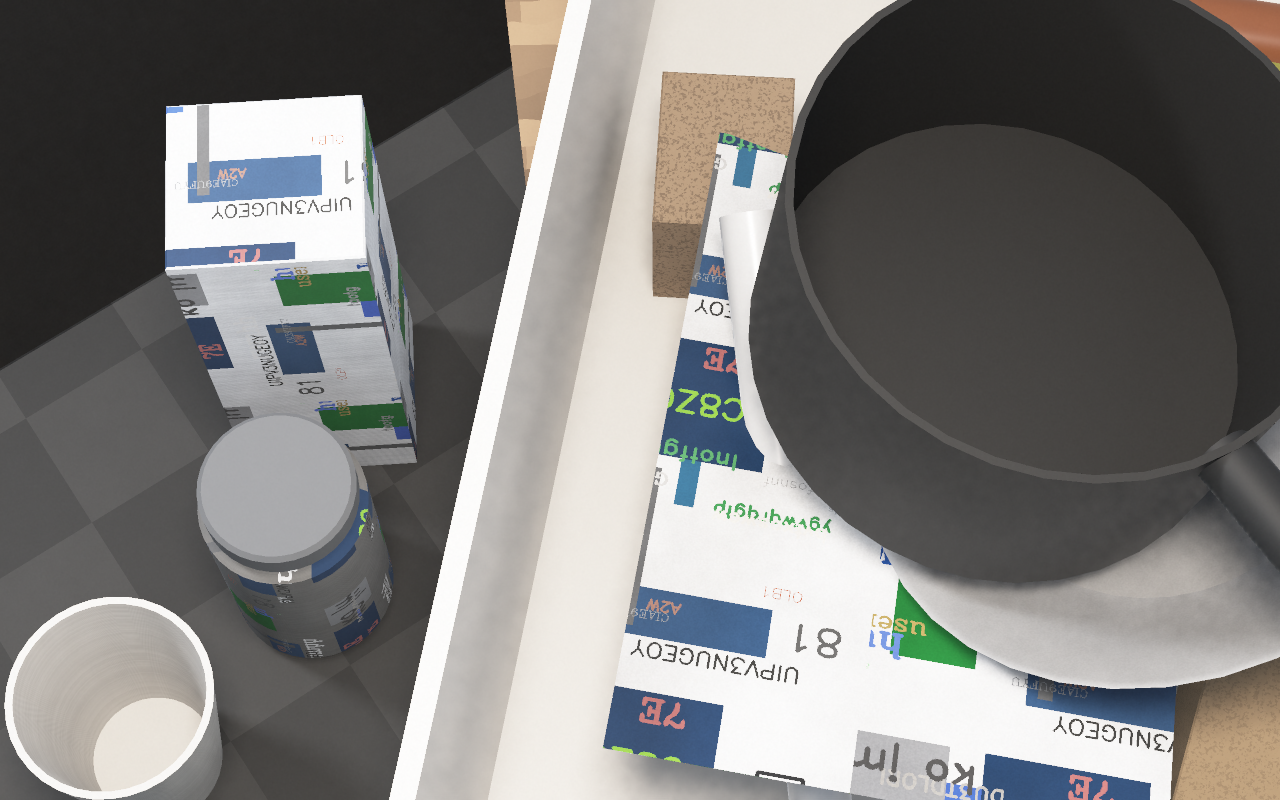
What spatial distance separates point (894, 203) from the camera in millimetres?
1004

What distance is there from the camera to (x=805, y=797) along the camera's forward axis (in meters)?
1.011

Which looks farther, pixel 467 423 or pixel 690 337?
pixel 467 423

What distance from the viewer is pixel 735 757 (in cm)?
94.3

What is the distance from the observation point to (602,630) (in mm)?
1102

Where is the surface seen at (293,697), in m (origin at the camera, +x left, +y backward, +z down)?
(0.148, -1.096, 0.127)

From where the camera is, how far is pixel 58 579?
43.97 inches

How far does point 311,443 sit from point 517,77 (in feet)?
0.904

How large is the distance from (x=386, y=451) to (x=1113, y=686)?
0.355 m

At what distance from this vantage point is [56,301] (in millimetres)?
1634

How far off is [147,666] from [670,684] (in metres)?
0.241

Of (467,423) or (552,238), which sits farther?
(467,423)

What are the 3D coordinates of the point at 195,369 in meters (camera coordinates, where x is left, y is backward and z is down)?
(0.200, -1.154, -0.014)

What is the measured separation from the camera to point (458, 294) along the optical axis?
45.94 inches

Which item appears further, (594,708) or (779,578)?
(594,708)

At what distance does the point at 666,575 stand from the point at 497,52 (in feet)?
2.622

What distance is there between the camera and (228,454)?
100.1 centimetres
